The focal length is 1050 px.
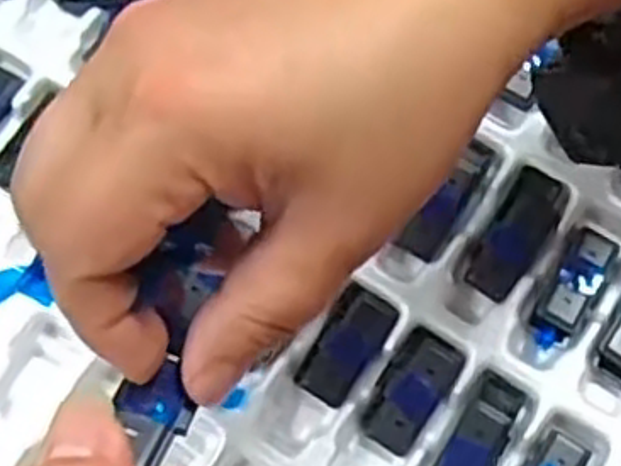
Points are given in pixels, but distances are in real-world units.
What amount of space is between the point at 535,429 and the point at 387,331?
2.37 inches

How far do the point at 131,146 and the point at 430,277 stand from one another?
0.187 m

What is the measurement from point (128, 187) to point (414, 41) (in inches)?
2.48

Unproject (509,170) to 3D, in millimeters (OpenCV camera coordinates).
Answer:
(72, -23, 376)

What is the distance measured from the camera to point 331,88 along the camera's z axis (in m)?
0.203

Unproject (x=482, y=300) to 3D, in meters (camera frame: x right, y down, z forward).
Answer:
(0.061, 0.024, 0.371)

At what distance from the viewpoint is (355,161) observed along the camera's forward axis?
0.207 m

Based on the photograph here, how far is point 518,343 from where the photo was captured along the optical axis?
1.177 feet

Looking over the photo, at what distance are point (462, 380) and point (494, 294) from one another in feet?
0.110

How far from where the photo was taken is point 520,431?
356 mm

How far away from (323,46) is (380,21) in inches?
0.53

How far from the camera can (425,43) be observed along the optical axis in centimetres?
20.9

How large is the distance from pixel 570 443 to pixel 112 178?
0.697 ft

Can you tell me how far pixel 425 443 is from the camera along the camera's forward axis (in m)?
0.357

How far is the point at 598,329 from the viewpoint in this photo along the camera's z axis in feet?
1.179

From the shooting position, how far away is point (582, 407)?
352mm

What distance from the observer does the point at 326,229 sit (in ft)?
0.710

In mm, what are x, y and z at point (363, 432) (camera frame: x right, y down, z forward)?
(19, 68, 360)
